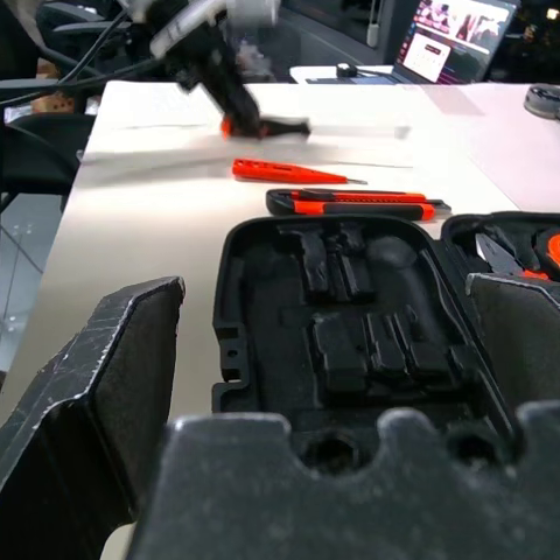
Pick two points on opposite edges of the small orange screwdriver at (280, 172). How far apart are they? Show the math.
True size: about 12.7 cm
Opposite edges: (232, 167), (364, 181)
Size in the image = sqrt((364 - 232)^2 + (181 - 167)^2) = 133 px
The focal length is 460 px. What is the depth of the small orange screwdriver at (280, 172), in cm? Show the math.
Distance from the camera = focal length * true size / size in the image = 460 * 12.7 / 133 = 43.9 cm
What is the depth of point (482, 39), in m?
0.828
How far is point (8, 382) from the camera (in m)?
0.248
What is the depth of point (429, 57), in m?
0.947
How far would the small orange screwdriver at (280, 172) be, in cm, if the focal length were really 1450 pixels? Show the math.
Distance from the camera = focal length * true size / size in the image = 1450 * 12.7 / 133 = 138.5 cm
